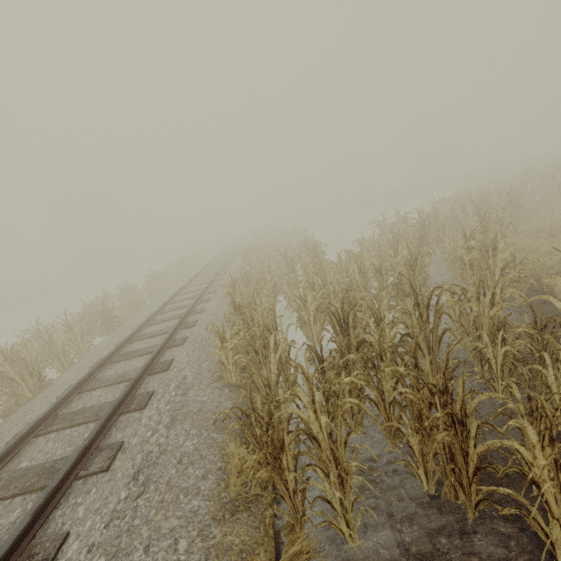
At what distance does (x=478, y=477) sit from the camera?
2.84 metres

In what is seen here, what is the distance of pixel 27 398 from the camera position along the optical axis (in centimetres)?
706

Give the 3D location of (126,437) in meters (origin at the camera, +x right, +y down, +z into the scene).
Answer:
(-2.36, 2.41, 4.30)

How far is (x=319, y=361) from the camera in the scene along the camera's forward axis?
163 inches

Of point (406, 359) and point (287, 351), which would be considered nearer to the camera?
point (406, 359)

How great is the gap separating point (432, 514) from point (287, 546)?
159 cm

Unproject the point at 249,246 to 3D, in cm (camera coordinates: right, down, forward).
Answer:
(-183, -199, 1650)

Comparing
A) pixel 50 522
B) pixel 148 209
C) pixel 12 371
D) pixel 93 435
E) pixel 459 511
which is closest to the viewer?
pixel 459 511

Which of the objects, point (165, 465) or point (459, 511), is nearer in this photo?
point (459, 511)

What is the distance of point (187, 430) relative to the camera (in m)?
4.34

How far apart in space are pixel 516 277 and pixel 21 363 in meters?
12.1

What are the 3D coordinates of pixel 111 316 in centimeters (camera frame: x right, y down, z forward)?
(-702, 151, 1167)

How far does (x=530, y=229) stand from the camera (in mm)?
10156

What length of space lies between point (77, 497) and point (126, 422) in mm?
1260

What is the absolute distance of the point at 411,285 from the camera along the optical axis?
13.6 ft

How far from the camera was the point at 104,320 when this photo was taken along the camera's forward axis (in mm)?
11484

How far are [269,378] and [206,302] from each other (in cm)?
697

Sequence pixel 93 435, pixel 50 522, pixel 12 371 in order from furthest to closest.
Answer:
1. pixel 12 371
2. pixel 93 435
3. pixel 50 522

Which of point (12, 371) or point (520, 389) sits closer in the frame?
point (520, 389)

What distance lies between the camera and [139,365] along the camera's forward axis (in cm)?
677

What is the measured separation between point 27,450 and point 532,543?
6.82m
